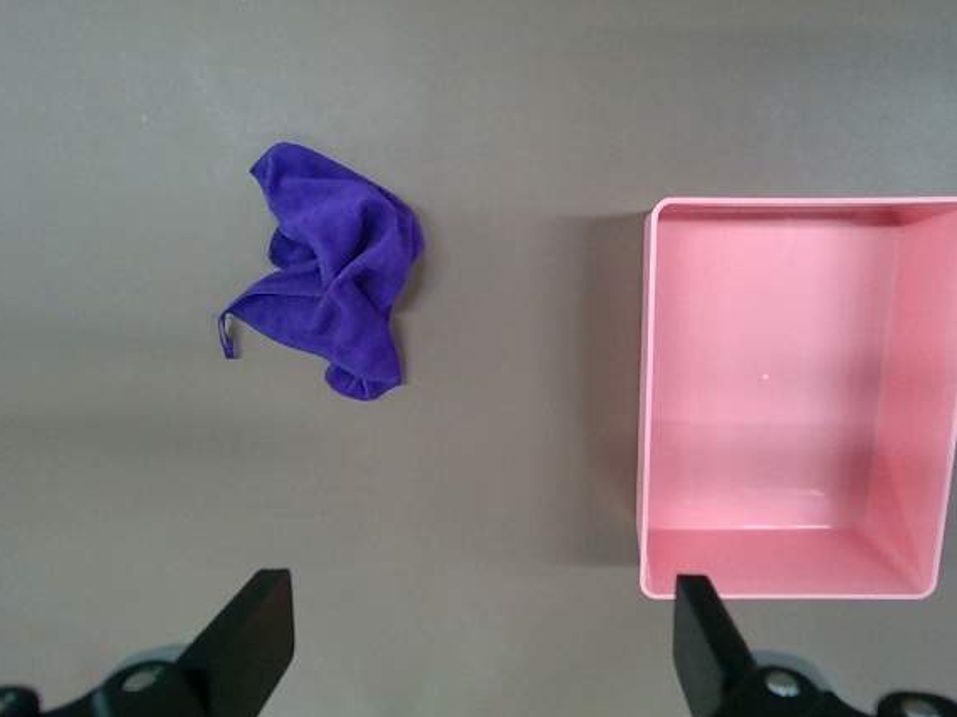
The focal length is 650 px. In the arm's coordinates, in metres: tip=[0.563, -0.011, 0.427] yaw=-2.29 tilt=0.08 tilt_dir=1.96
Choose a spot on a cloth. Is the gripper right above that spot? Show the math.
Cloth: at (348, 242)
Where the gripper would land: (533, 325)
Offset right in the image ≈ -0.151 m
Offset up in the image ≈ 0.078 m
Image right, in the arm's axes = (cos(yaw), sin(yaw)) = (cos(-2.29), sin(-2.29)) = (-0.659, -0.752)
Image up, in the arm's axes = (-sin(yaw), cos(yaw)) = (0.752, -0.659)
Move = offset right × image right + offset up × image up = -0.151 × (-0.659, -0.752) + 0.078 × (0.752, -0.659) = (0.158, 0.062) m
New position = tip + move = (0.563, -0.011) + (0.158, 0.062) = (0.721, 0.051) m
Length of the move = √(0.158² + 0.062²) = 0.170 m
Lined up (within 0.02 m)? 0.170 ≥ 0.02, so no
